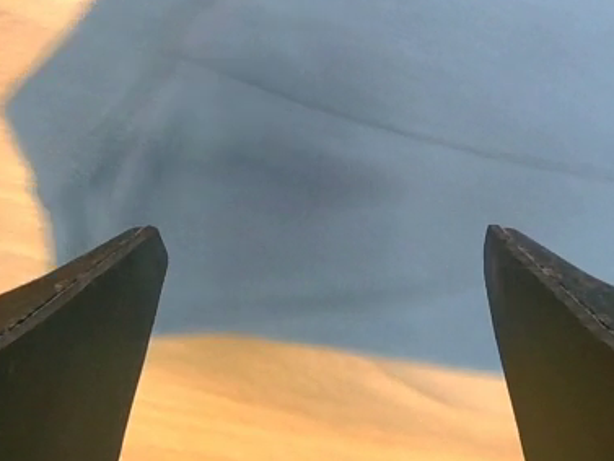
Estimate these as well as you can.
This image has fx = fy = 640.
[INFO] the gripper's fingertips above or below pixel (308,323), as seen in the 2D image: Above.
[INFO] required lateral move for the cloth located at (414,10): Right.
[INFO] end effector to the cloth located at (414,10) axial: 8.2 centimeters.
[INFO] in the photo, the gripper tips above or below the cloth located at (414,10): Below.
